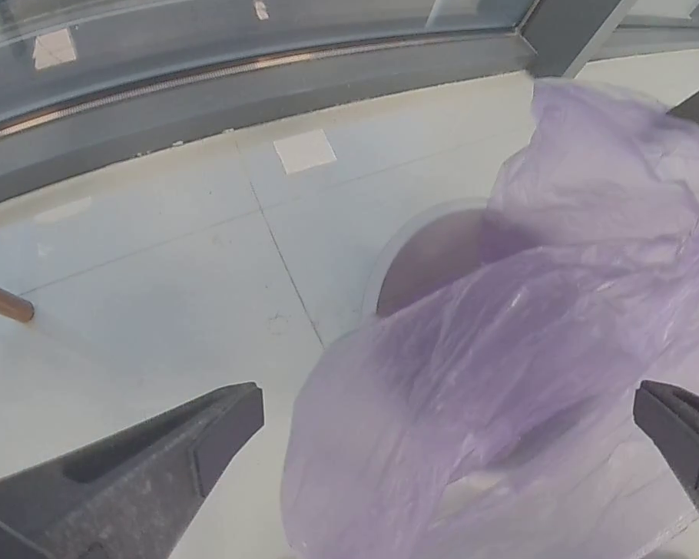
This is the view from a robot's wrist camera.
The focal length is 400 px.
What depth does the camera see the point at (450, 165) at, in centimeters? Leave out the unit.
60.5
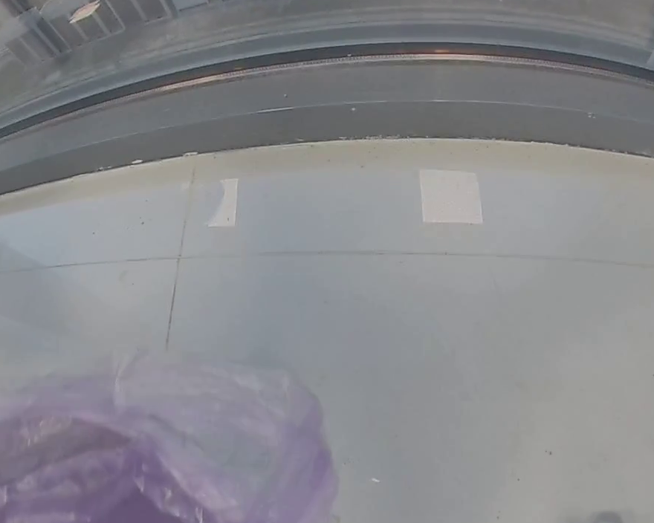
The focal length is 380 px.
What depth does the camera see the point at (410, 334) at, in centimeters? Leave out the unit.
33.2
